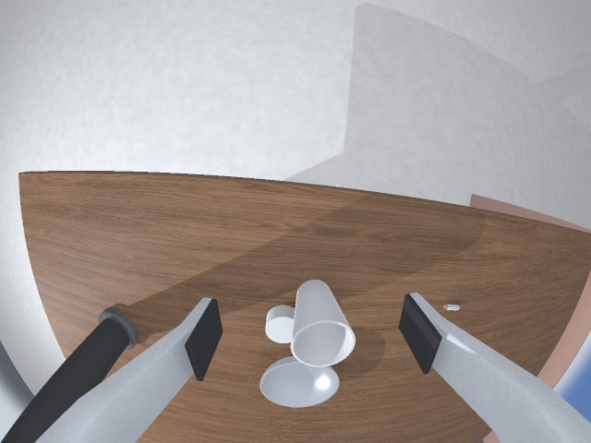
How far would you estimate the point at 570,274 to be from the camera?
1.274ft

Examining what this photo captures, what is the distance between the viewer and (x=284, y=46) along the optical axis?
0.979 metres

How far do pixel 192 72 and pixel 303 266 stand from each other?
1.148 m

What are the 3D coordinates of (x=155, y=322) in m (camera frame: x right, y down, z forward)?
(-0.245, 0.177, 0.361)

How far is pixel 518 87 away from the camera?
1.008m

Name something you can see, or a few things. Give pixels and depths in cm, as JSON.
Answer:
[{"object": "plug", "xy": [452, 306], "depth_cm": 36.1}, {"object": "cap", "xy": [280, 324], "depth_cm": 32.9}, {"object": "cup", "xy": [321, 336], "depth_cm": 29.6}, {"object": "bowl", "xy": [298, 383], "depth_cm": 39.5}]

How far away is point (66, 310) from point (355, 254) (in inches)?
24.31

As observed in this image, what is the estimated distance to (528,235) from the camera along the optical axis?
0.347m

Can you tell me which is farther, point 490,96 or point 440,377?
point 490,96

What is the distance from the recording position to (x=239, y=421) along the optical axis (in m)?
0.437

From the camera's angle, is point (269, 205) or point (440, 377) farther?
point (440, 377)

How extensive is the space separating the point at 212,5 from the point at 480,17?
1.659 m

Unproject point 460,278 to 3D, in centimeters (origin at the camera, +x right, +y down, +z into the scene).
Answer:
(28.7, 9.9, 35.8)

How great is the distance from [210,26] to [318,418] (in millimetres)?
1594

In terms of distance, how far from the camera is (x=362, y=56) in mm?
997

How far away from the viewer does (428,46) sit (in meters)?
0.974

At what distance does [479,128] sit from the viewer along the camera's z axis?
3.567 ft

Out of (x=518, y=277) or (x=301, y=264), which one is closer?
(x=301, y=264)
